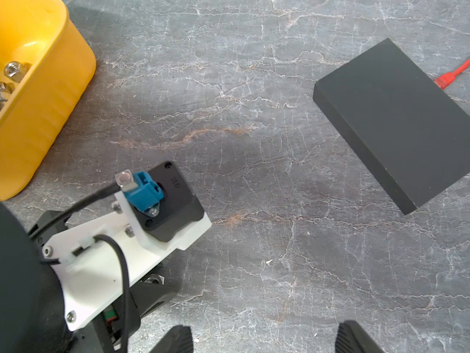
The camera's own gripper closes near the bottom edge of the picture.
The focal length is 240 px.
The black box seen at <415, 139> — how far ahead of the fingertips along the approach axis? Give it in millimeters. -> 176 mm
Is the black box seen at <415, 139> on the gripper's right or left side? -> Right
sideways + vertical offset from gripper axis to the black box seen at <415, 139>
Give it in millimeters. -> 146 mm right, then 38 mm up
